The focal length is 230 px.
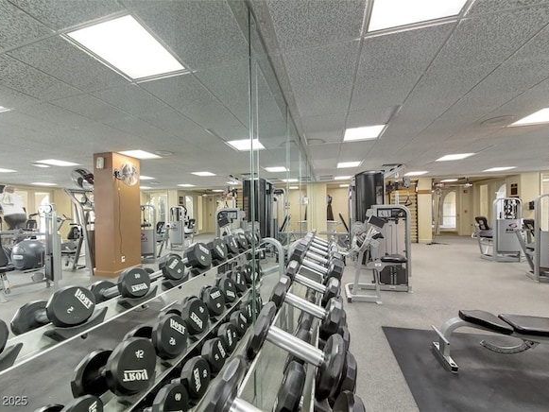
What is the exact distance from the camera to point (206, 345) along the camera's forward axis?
4.67ft

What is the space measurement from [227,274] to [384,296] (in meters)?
2.46

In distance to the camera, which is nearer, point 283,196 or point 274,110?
point 274,110

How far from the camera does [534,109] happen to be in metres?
2.89

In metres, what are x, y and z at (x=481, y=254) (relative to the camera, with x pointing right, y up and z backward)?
(5.39, -1.27, -6.04)

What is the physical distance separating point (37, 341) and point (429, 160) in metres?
7.20

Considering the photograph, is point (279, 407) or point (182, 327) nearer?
point (279, 407)

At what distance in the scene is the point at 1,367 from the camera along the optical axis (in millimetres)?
742

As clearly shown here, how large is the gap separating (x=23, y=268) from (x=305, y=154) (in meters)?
5.59

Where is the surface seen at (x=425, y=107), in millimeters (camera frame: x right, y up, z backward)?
(1848, 1207, -2836)

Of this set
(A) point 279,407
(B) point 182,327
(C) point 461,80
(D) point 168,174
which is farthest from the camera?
(D) point 168,174

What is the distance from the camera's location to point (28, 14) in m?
1.38

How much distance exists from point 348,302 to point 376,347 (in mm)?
1083

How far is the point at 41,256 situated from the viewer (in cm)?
419

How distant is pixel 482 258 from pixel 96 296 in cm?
764

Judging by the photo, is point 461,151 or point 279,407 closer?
point 279,407

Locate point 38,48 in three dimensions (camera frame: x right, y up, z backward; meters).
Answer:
(-1.69, 1.13, -1.68)

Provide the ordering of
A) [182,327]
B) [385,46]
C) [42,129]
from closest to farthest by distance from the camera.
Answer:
[182,327], [385,46], [42,129]

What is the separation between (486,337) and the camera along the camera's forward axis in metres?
2.30

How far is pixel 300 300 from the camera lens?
4.16 ft

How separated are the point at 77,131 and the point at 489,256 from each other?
8880mm

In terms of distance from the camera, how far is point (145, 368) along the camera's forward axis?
110cm

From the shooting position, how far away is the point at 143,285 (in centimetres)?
129
